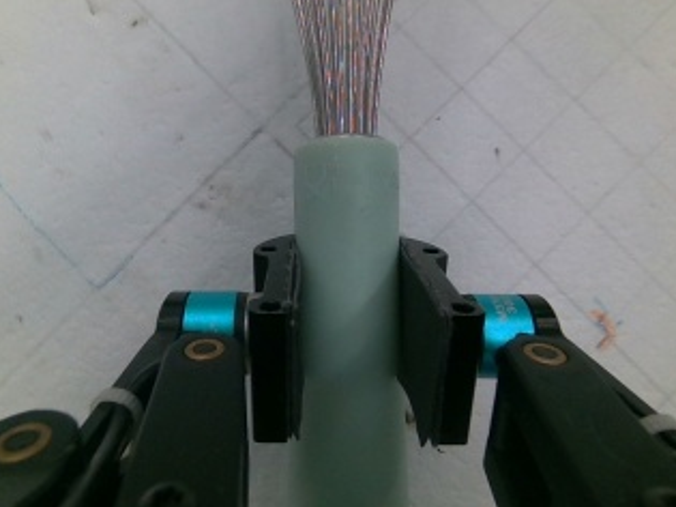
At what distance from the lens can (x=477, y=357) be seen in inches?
2.88

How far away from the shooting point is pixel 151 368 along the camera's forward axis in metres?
0.071

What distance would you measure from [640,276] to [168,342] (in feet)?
0.394

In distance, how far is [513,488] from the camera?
0.227 ft

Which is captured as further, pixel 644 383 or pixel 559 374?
pixel 644 383

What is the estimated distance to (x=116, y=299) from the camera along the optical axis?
12.2 centimetres

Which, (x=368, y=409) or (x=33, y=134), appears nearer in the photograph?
(x=368, y=409)

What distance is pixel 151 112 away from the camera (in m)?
0.125

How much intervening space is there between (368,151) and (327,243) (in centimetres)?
1.9

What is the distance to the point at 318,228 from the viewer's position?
0.089 meters

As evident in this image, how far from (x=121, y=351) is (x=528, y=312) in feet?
0.330

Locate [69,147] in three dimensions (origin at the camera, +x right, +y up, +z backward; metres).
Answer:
(-0.075, 0.030, -0.124)

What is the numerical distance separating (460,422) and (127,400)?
52mm

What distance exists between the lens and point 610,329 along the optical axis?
0.418 ft

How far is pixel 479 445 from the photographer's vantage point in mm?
118

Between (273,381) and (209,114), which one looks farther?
(209,114)

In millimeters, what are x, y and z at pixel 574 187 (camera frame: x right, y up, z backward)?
(62, 17, -129)

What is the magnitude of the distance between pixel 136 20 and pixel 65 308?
0.083m

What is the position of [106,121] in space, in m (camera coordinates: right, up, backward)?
(-0.065, 0.037, -0.125)

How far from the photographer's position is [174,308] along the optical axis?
8.0 cm

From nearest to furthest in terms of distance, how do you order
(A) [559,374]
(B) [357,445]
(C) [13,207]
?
(A) [559,374]
(B) [357,445]
(C) [13,207]

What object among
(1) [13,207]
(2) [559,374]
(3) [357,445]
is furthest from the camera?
(1) [13,207]

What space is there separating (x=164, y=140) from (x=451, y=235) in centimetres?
8.2
